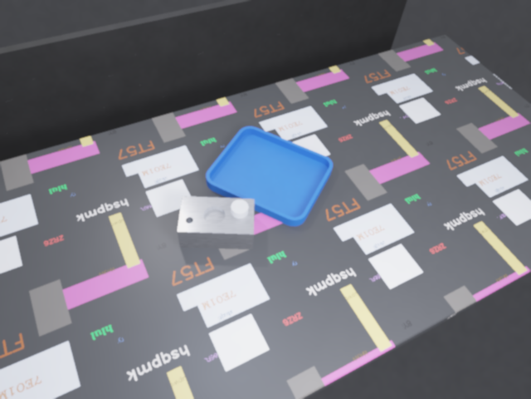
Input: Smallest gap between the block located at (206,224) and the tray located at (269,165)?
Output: Approx. 11 millimetres
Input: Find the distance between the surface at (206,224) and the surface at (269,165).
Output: Approx. 218 millimetres
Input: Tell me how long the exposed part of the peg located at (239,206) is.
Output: Approx. 15 millimetres
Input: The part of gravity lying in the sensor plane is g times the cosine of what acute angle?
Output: Approx. 53 deg
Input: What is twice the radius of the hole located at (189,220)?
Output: Approx. 13 millimetres
